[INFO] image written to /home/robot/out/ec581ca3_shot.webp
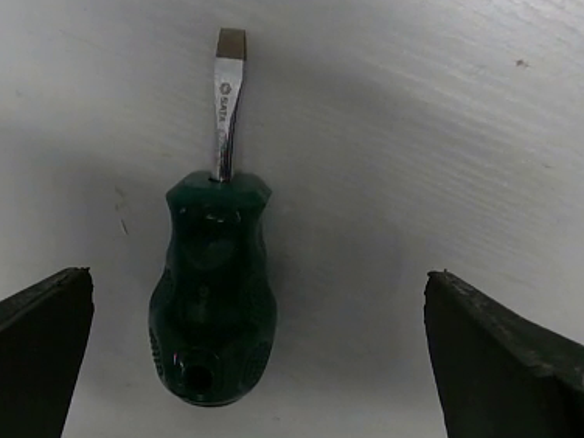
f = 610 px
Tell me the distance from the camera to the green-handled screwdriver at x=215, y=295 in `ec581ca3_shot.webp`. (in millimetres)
150 mm.
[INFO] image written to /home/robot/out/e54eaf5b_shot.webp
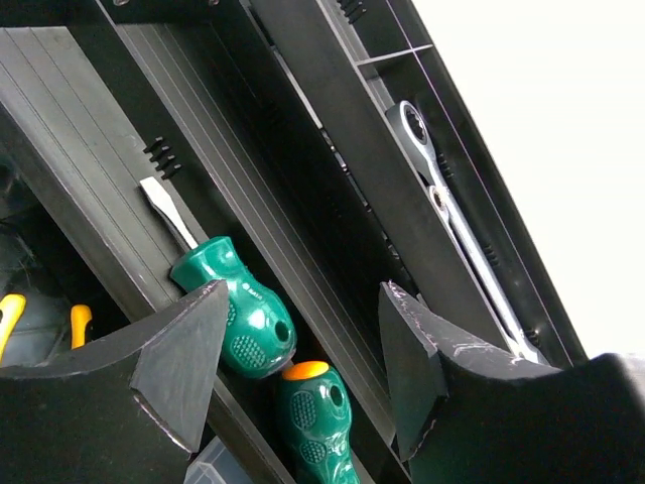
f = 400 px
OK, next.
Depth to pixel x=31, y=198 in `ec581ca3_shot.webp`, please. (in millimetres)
175 mm.
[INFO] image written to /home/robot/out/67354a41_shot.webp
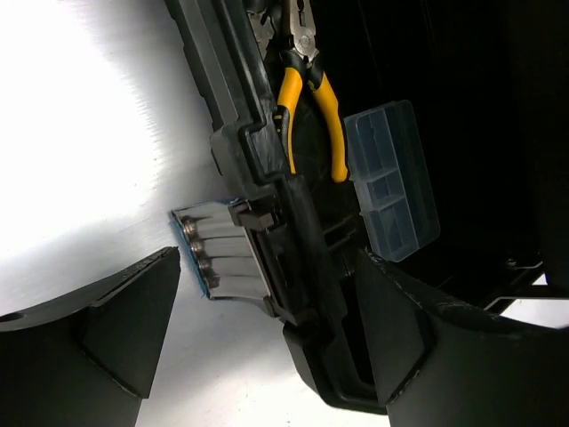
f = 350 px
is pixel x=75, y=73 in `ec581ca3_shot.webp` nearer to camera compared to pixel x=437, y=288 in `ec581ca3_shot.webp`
No.
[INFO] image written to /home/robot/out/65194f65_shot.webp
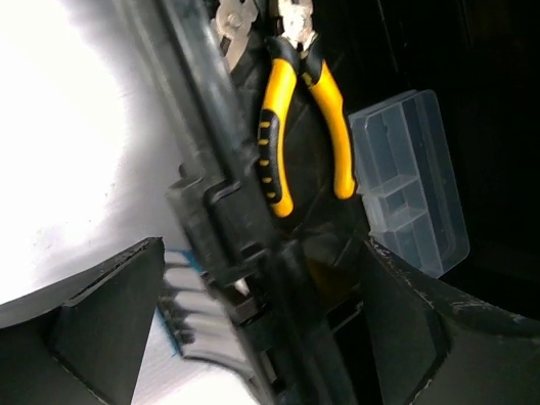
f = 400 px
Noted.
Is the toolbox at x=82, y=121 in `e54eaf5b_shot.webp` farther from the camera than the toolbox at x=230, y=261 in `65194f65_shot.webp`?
Yes.
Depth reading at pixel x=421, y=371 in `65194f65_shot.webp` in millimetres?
84 mm.
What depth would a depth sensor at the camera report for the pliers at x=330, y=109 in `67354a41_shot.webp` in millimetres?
258 mm.
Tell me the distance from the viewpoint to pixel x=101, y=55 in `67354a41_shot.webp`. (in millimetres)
204 mm.
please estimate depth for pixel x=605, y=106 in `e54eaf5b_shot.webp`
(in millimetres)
443 mm.
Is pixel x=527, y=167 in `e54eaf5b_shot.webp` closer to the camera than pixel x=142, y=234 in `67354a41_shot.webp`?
No.
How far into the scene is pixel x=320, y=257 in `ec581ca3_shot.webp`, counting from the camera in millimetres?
173 mm.
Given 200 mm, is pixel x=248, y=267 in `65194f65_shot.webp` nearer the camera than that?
Yes.
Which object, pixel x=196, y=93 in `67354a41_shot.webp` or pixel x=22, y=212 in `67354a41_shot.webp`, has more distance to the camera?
Pixel x=196, y=93 in `67354a41_shot.webp`.
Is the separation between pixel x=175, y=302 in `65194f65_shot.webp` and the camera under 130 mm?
No.
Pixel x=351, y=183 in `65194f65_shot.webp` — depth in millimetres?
247 mm.
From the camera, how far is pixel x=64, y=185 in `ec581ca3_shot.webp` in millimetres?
172 mm.
